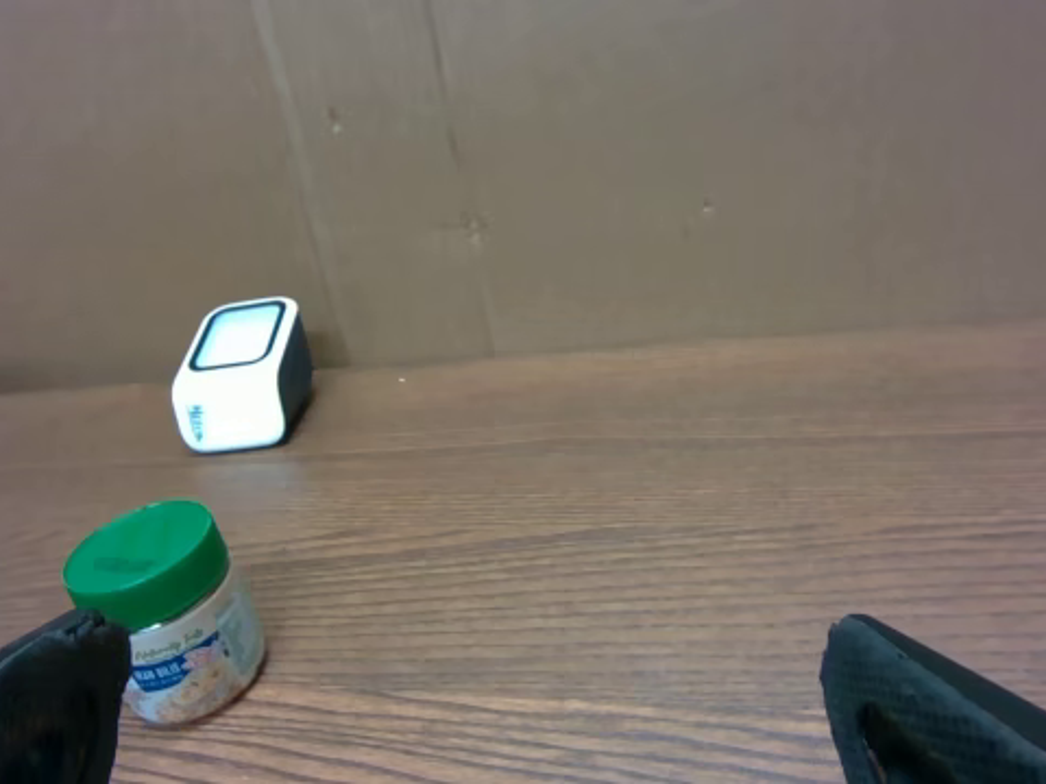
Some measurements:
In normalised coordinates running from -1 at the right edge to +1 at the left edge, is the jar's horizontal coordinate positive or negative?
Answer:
Positive.
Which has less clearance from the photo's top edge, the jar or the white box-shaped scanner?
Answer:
The white box-shaped scanner.
